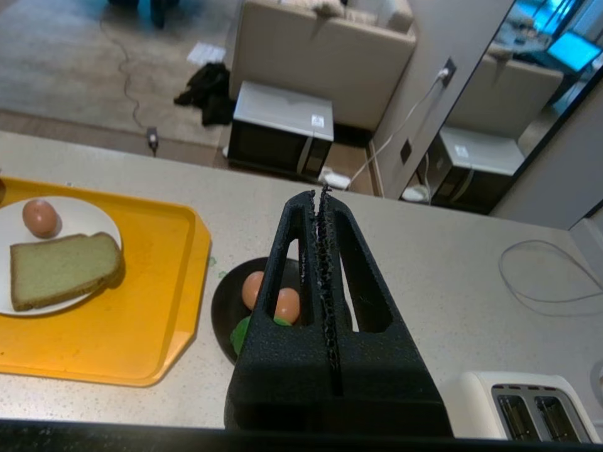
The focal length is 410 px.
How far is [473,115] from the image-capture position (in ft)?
7.351

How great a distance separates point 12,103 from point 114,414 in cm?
207.7

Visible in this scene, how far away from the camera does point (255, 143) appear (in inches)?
76.39

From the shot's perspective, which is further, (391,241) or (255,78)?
(255,78)

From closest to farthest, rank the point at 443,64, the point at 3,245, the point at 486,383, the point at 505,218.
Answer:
1. the point at 486,383
2. the point at 3,245
3. the point at 505,218
4. the point at 443,64

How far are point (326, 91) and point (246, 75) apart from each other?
42.8 cm

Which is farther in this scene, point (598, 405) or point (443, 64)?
point (443, 64)

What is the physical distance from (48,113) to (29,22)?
3.056ft

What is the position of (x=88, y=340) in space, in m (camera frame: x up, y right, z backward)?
(-0.145, -0.269, -0.489)

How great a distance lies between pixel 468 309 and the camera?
68.9cm

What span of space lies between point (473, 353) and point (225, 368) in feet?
1.260

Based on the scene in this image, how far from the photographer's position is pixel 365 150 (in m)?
2.440

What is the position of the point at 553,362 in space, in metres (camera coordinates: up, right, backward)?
(-0.220, 0.405, -0.665)

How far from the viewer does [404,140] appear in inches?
76.29

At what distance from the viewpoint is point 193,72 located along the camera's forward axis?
246.0 cm

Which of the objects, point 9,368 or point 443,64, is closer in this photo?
point 9,368

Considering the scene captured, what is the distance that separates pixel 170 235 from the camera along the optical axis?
0.629 meters

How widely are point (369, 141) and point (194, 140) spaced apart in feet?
3.357

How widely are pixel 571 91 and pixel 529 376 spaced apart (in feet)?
10.068

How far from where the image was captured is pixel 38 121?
1872 millimetres

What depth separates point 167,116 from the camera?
2128 mm

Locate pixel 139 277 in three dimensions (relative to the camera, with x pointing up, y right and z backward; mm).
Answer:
(-74, -234, -566)

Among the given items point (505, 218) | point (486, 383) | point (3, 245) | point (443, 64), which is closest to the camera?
point (486, 383)
